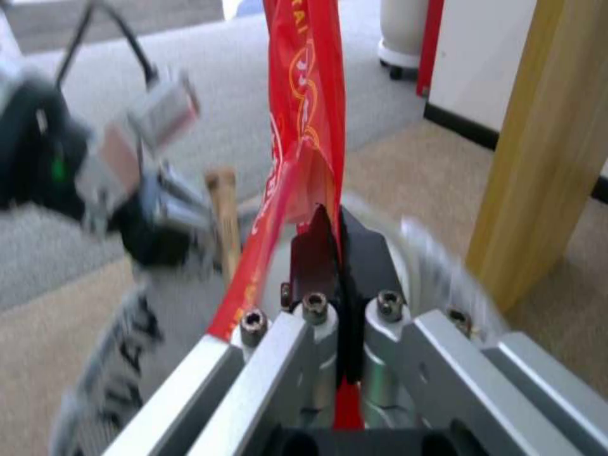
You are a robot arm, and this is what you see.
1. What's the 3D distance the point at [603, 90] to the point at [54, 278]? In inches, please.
41.6 inches
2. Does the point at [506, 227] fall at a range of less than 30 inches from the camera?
yes
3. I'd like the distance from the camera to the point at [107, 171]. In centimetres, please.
16.9 centimetres
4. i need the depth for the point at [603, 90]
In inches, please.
15.6 inches
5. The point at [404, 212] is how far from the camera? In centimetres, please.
80.0 centimetres
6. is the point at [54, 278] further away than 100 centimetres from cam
no
